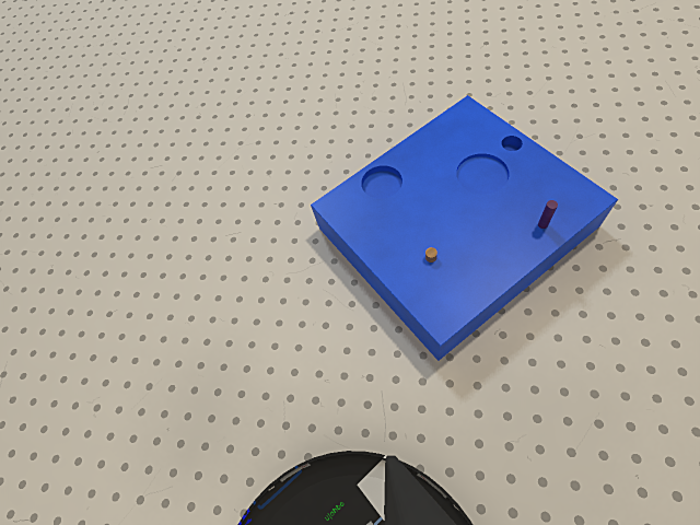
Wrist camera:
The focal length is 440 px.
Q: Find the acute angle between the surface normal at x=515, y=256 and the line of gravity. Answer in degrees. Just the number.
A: 0
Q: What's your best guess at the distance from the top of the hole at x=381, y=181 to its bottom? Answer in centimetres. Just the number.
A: 0.7
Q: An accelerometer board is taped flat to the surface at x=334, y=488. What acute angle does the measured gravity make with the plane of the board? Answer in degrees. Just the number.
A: 90
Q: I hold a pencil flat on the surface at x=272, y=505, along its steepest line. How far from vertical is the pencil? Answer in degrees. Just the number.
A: 69
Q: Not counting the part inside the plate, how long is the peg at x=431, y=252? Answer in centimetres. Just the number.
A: 0.8
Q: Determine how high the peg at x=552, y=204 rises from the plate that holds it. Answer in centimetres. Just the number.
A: 2.7
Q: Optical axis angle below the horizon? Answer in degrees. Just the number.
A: 61
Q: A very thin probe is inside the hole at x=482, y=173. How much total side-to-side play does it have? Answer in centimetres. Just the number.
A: 4.3
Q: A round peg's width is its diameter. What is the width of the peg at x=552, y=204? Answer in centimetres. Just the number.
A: 0.8
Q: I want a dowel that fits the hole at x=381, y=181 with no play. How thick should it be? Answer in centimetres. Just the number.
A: 3.6
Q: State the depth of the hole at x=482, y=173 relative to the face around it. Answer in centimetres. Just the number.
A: 0.4
